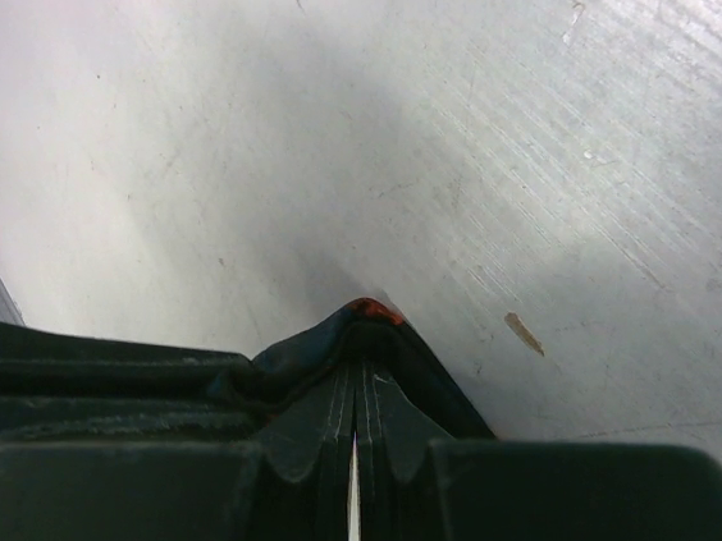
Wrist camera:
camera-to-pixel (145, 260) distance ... 243 mm.
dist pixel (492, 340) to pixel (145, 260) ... 181 mm.
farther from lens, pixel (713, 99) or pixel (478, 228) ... Pixel (478, 228).
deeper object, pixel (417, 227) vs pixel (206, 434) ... Pixel (417, 227).
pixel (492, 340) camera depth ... 127 mm.
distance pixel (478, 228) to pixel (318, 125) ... 58 mm.
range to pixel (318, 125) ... 149 mm.
